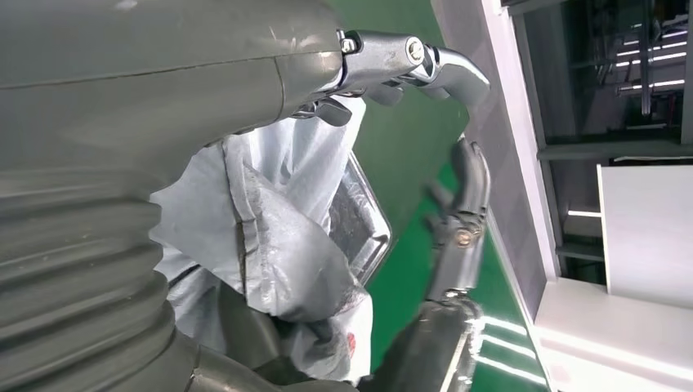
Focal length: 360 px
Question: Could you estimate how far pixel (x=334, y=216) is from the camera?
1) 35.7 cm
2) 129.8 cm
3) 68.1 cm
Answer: 1

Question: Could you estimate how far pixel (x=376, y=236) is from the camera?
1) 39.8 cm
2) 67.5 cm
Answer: 1

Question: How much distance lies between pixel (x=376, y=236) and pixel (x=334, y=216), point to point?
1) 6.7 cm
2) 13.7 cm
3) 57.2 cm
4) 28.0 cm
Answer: 1

